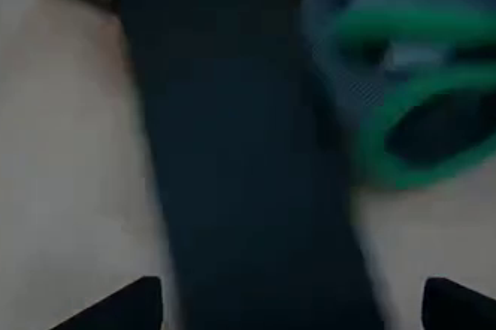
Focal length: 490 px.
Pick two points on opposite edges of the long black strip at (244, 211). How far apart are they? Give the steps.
Real size ≈ 5.0 cm
Opposite edges: (167, 231), (347, 186)
Size in the image = √((347 − 167)² + (231 − 186)²) = 186 px
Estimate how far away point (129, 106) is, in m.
0.154
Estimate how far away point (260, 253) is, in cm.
12.5
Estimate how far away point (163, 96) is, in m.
0.138
